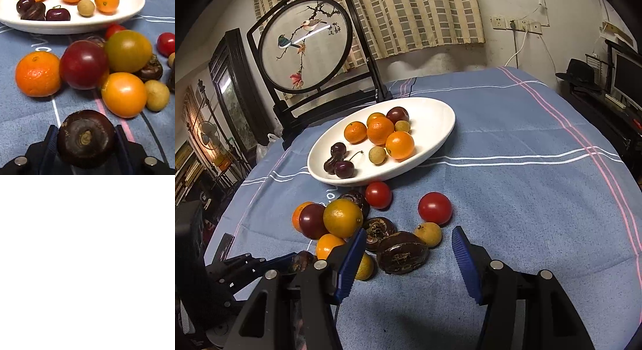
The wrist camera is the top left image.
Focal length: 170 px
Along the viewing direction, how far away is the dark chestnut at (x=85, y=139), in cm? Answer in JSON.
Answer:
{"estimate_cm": 10.6}
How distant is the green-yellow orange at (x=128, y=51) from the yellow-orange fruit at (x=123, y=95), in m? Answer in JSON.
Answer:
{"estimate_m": 0.035}
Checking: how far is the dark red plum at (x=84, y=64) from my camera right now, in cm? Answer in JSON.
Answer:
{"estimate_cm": 11.4}
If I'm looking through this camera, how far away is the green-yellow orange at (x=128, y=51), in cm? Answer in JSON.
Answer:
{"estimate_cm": 12.4}
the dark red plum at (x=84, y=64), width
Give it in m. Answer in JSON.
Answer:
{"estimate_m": 0.033}
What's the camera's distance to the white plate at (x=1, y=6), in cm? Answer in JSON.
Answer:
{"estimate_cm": 21.8}
